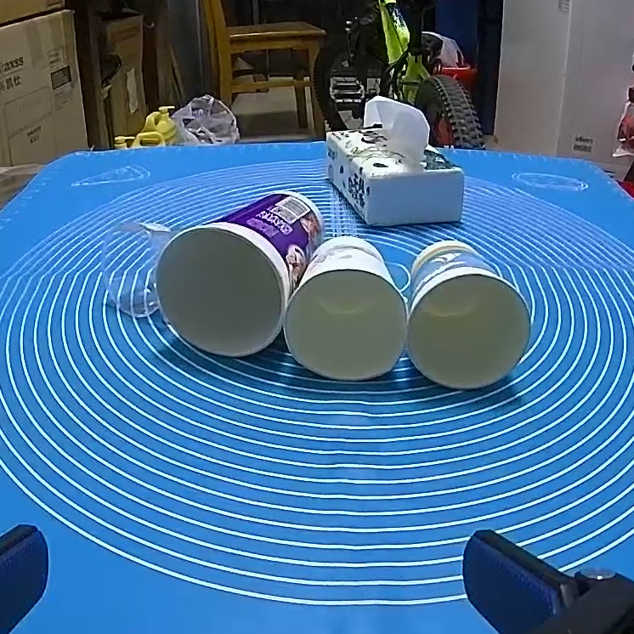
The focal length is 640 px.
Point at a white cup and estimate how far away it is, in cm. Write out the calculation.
Position in the image: (345, 315)
Opposite edges: (299, 285), (405, 341)
Span in pixels = √((405 − 299)² + (341 − 285)²) = 120 px
Physical span ≈ 6.4 cm
Depth = focal length × physical span / span in pixels = 640 × 6.4 / 120 = 34.1 cm
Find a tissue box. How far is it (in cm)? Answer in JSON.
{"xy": [387, 189], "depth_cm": 49.3}
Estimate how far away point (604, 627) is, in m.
0.075
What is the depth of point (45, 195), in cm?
62.3
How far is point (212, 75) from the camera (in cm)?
199.3
